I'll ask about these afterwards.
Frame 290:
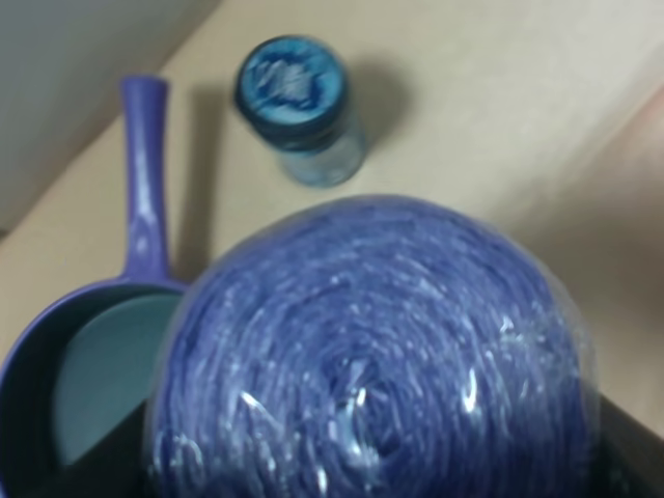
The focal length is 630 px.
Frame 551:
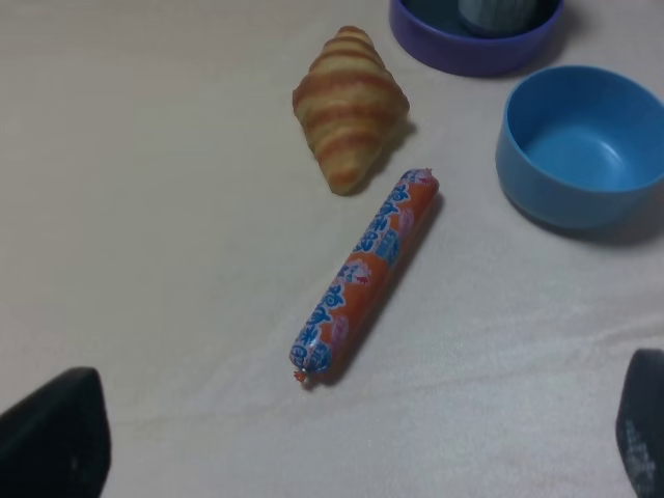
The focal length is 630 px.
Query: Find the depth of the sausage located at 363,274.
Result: It's 383 millimeters away.
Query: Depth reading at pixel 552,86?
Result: The camera is 454 millimeters from pixel 552,86.
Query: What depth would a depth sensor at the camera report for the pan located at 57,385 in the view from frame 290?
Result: 339 millimeters, roughly.
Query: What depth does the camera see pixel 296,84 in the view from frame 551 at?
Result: 509 millimeters, roughly.
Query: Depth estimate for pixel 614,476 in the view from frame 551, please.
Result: Roughly 352 millimeters from the viewpoint.
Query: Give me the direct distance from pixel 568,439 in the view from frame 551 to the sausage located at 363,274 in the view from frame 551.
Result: I get 150 millimeters.
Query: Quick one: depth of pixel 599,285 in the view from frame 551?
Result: That's 416 millimeters.
